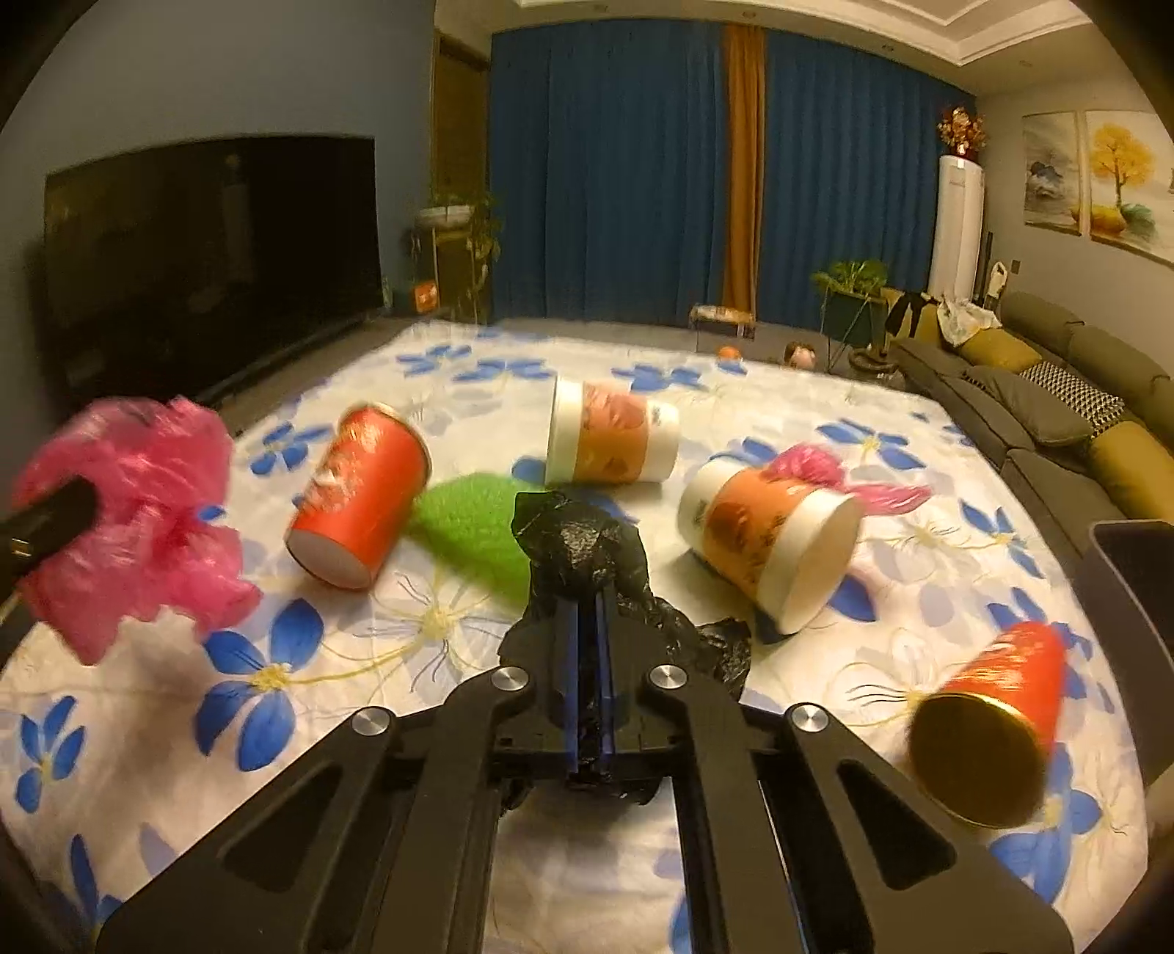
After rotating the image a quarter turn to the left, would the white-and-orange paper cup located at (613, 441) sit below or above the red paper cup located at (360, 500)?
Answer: above
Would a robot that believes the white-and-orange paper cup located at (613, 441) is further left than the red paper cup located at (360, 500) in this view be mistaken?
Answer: yes
